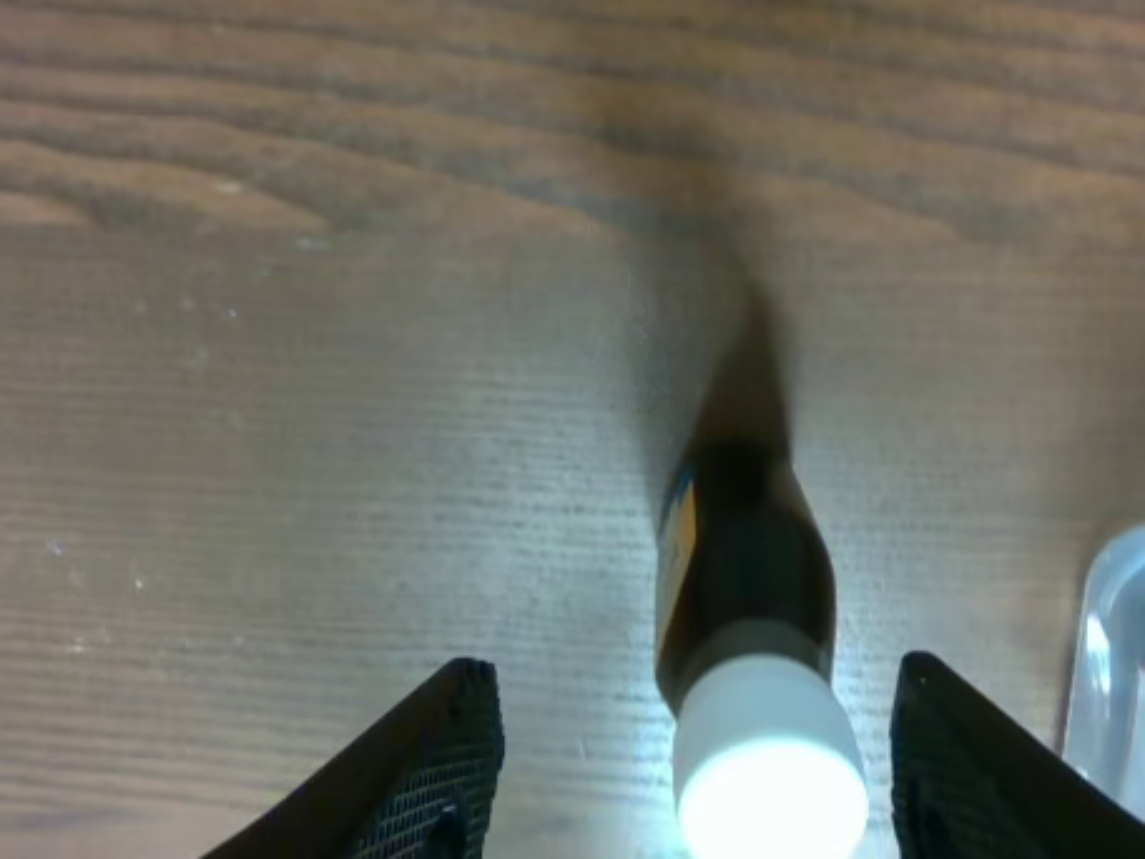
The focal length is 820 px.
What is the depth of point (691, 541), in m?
0.177
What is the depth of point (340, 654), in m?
0.239
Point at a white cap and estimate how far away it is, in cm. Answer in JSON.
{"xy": [772, 792], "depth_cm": 11.9}
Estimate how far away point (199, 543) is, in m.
0.230
